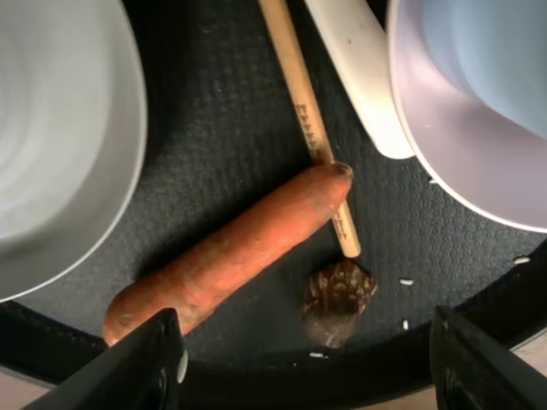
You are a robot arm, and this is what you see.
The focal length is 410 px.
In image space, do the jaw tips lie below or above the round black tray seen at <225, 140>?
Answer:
Below
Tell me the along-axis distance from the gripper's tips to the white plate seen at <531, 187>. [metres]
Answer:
Approximately 0.041 metres
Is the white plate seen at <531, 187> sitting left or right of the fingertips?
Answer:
Right
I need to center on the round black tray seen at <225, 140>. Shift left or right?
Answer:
Left
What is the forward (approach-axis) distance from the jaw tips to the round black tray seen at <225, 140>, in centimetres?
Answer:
Approximately 7.8 centimetres
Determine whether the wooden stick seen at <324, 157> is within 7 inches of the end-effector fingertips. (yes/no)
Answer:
Yes
